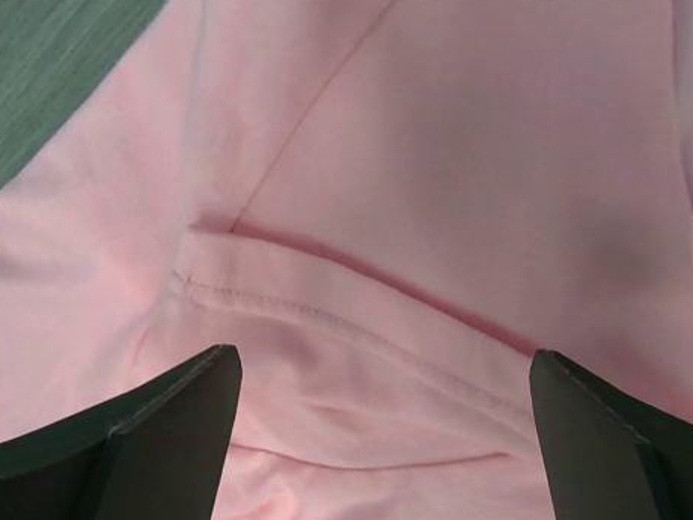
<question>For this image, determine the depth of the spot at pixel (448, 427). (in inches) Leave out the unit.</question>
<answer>7.2</answer>
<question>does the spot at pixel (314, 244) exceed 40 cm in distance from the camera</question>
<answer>no</answer>
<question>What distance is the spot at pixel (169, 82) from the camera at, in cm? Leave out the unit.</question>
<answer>18.5</answer>
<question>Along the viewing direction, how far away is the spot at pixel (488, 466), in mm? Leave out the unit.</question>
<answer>181</answer>
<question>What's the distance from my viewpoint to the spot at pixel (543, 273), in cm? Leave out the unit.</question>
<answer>15.3</answer>
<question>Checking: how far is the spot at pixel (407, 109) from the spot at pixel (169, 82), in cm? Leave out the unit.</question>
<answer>7.6</answer>
